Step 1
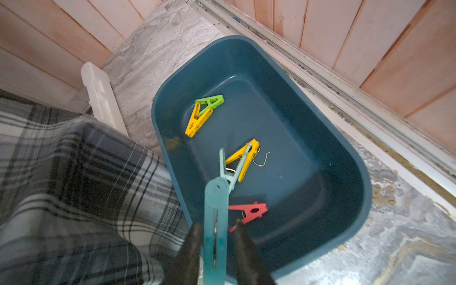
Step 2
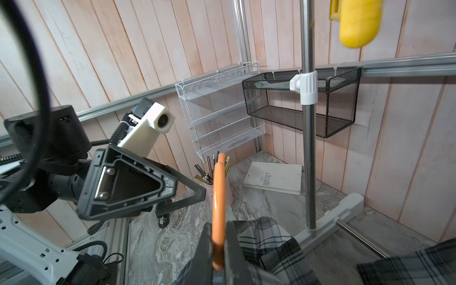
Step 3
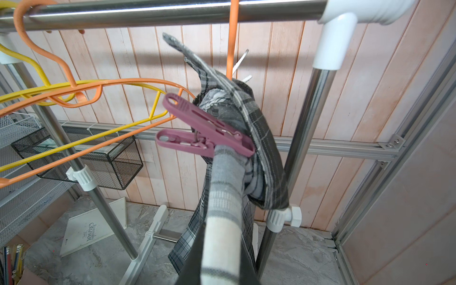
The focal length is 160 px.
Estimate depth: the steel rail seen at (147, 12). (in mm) Approx. 154 millimeters.
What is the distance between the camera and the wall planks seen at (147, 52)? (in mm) Approx. 446 millimeters.
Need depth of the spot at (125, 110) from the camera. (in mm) Approx. 557 millimeters.
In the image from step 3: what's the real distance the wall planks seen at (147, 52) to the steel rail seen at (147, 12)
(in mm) Approx. 340 millimeters.
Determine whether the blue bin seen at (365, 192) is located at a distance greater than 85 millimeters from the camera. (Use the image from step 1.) Yes.
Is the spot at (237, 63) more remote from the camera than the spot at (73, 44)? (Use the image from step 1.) No.
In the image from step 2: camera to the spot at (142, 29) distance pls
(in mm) Approx. 575 millimeters.
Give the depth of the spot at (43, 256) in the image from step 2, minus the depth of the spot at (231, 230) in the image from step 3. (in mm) 272 millimeters.
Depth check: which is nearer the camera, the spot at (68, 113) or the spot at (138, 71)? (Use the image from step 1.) The spot at (68, 113).
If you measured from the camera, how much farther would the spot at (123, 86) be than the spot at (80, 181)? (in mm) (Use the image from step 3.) Approx. 181 millimeters.
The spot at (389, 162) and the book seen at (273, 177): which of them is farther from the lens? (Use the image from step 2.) The book seen at (273, 177).
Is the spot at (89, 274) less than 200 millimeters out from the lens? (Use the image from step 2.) No.
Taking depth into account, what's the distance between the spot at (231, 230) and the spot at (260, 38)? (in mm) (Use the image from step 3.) Approx. 408 millimeters.
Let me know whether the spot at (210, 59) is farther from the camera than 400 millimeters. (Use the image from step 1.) No.
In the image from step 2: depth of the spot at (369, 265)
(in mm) Approx. 346 millimeters.
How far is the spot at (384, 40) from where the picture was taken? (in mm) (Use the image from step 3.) Approx. 318 millimeters.
